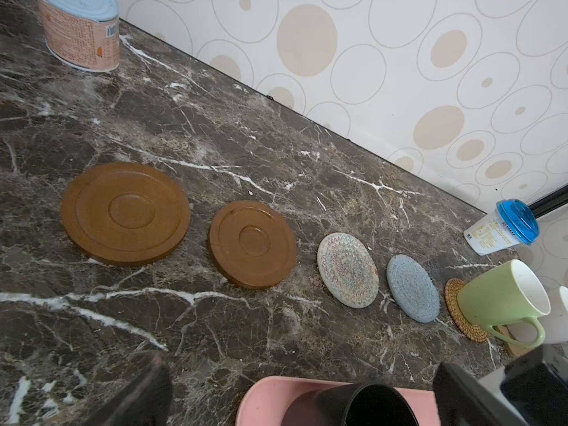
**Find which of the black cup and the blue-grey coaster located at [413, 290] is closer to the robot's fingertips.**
The black cup

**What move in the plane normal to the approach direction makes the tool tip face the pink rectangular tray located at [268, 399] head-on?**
3.3 centimetres left / 16.0 centimetres down

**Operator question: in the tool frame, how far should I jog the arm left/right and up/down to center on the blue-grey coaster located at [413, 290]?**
17.8 centimetres right / 18.8 centimetres down

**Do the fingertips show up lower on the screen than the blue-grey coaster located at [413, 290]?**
Yes

